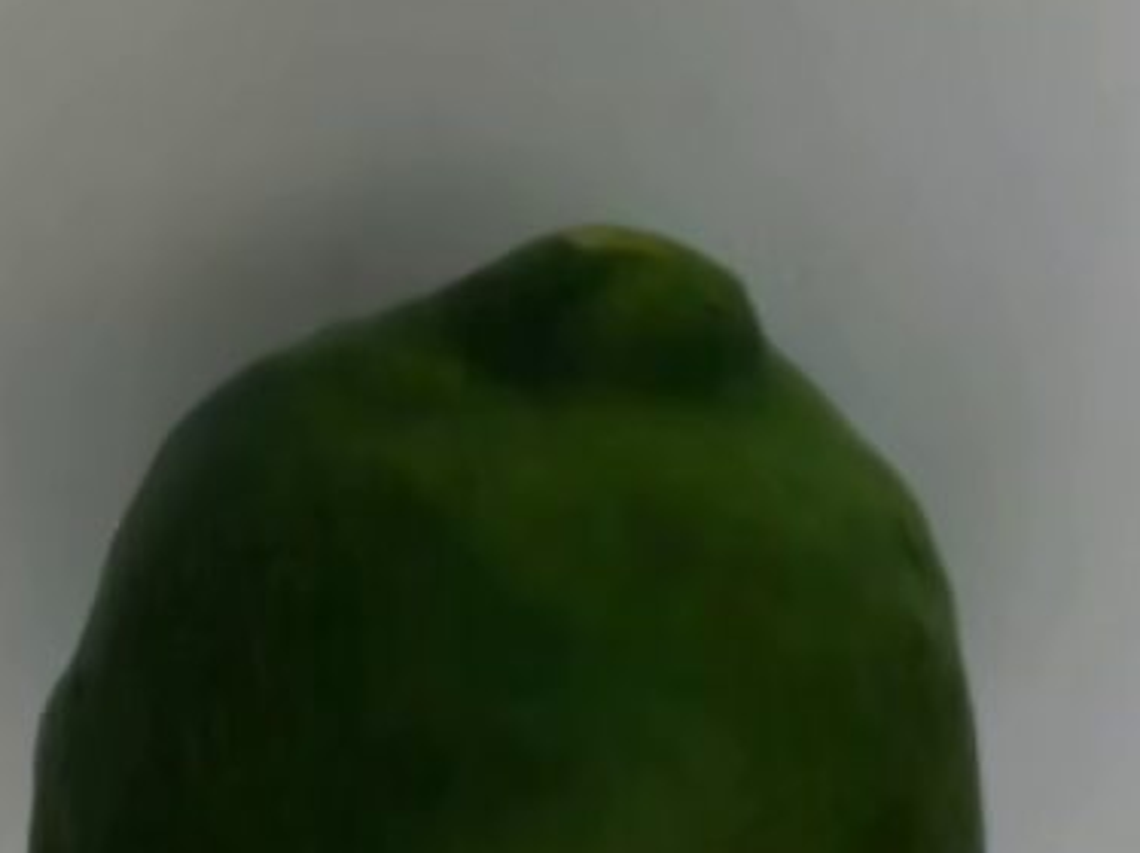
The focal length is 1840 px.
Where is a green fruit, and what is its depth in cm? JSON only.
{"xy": [513, 827], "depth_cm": 9.3}
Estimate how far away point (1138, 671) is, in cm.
15.0
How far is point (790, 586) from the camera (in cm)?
9.9
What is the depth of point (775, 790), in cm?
9.5
